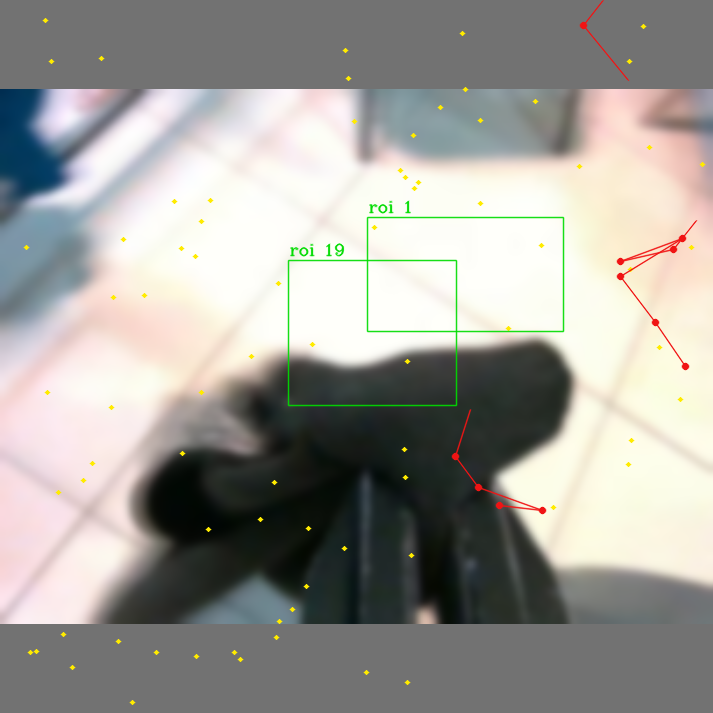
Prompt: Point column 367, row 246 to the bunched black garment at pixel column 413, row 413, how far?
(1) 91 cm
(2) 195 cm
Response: 1

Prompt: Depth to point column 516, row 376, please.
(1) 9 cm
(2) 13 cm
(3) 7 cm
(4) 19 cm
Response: 1

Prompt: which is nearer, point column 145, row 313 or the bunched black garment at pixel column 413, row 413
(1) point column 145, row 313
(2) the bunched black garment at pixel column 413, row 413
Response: 2

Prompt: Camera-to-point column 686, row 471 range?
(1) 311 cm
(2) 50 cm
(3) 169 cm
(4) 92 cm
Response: 4

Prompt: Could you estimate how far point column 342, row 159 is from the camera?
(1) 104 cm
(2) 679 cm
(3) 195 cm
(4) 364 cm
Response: 1

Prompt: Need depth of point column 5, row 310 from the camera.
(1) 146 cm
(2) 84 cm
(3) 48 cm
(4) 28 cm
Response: 2

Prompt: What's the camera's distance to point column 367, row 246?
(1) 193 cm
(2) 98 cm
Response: 2

